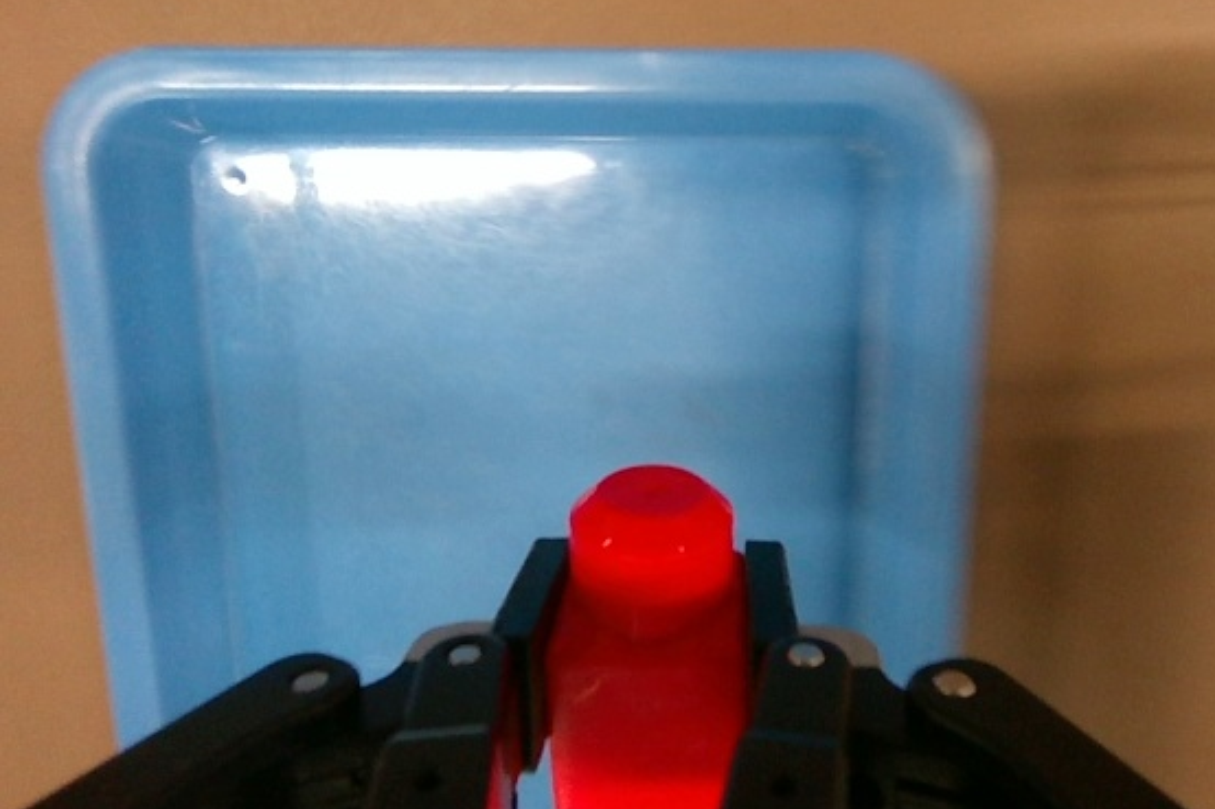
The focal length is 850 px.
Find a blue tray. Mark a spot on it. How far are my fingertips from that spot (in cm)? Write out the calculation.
Where the fingertips would meet: pixel (655, 622), depth ≈ 16.4 cm
Blue tray: pixel (387, 297), depth ≈ 26.7 cm
Forward = object depth − fingertip depth = 26.7 − 16.4 = 10.3 cm
Right of the fingertips ≈ -9.1 cm
Down from the fingertips ≈ -6.3 cm
Distance = √(forward² + right² + down²) = √(10.3² + (-9.1)² + (-6.3)²) = 15.1 cm
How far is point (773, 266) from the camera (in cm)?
26.7
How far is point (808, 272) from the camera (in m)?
0.27
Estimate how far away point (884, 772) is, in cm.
10.6
